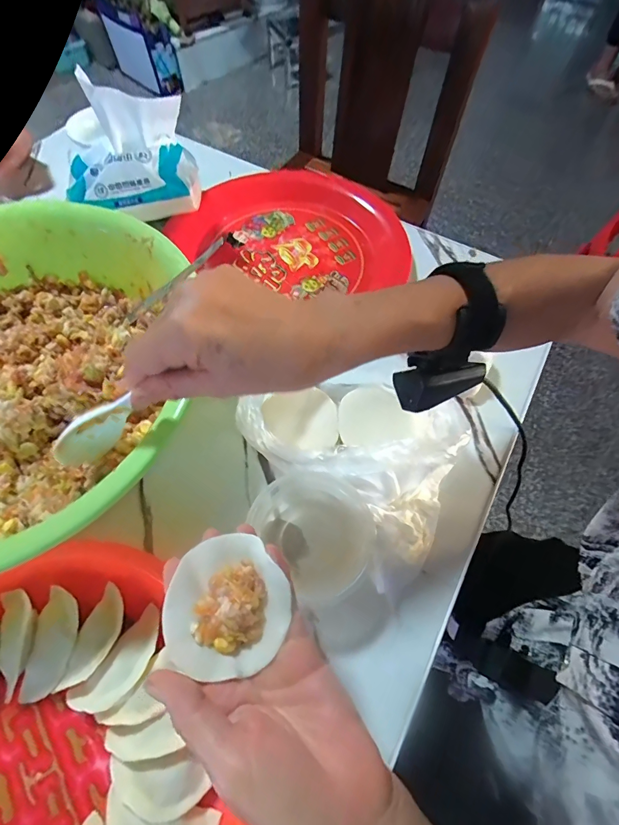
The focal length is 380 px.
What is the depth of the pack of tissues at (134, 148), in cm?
45.3
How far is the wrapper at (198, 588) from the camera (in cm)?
22.5
